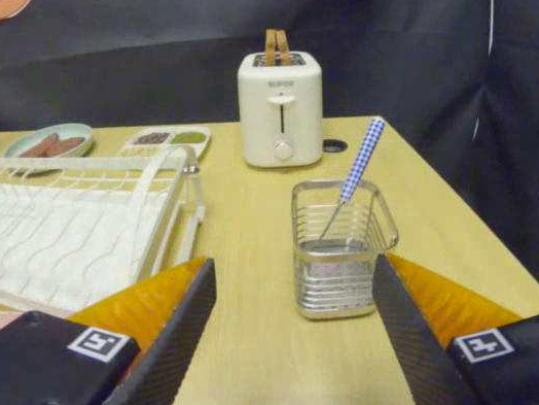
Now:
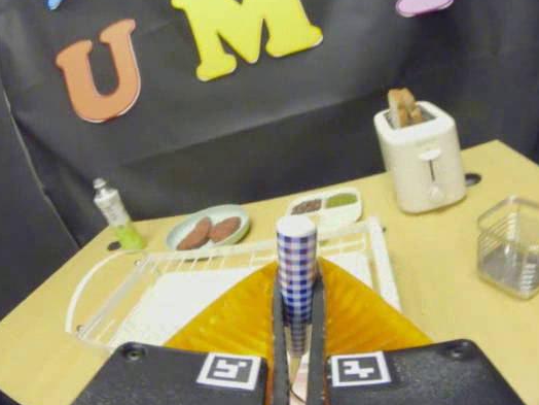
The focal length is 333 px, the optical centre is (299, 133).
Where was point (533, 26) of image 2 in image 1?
[458, 12]
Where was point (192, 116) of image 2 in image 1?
[75, 29]
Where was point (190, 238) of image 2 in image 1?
[31, 152]
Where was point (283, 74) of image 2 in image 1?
[174, 1]
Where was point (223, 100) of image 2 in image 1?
[109, 17]
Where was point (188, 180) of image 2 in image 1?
[52, 99]
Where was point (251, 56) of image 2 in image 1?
out of view
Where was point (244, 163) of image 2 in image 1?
[107, 88]
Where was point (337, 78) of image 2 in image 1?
[227, 14]
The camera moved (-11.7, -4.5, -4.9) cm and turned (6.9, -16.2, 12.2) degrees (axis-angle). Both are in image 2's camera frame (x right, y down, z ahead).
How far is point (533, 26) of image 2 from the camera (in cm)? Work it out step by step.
In image 1: (458, 12)
Lens distortion: too large to triangulate
Depth by eye: about 76.4 cm
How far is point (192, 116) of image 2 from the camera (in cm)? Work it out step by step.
In image 1: (75, 29)
Lens distortion: too large to triangulate
Depth by eye: about 86.2 cm
